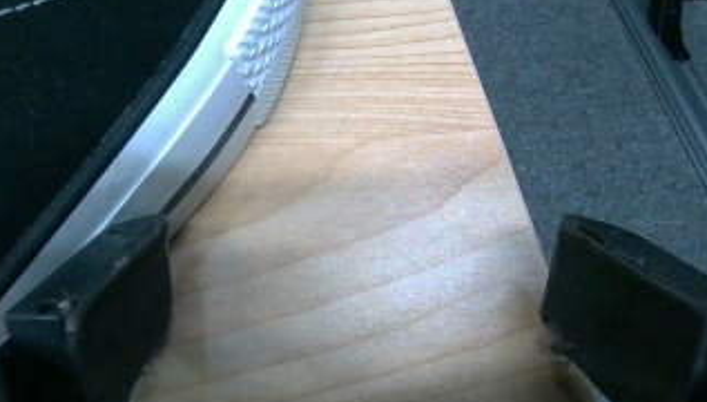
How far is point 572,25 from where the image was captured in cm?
106.9

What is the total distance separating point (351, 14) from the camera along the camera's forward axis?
14.7cm

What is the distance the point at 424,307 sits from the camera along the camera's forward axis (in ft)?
0.338

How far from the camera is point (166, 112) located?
0.293 ft

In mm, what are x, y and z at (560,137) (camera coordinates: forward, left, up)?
(918, -372, 114)

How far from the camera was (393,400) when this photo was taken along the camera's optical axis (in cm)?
9.3

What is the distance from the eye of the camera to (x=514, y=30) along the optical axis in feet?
3.458

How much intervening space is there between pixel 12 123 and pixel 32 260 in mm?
22

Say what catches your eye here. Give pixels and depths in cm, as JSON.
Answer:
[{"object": "white rubber sidewall", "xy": [206, 164], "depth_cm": 10.4}]

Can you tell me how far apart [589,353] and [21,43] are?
0.337 ft

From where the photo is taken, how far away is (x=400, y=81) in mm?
134

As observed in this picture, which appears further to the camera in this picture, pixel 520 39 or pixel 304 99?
pixel 520 39

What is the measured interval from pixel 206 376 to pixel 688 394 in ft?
0.254

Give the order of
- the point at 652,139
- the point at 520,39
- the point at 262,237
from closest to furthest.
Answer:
the point at 262,237 < the point at 652,139 < the point at 520,39

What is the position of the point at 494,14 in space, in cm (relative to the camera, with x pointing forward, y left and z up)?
(107.5, -29.5, 39.5)

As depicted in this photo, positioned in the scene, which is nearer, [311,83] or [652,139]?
[311,83]

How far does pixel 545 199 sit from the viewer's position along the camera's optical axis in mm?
849
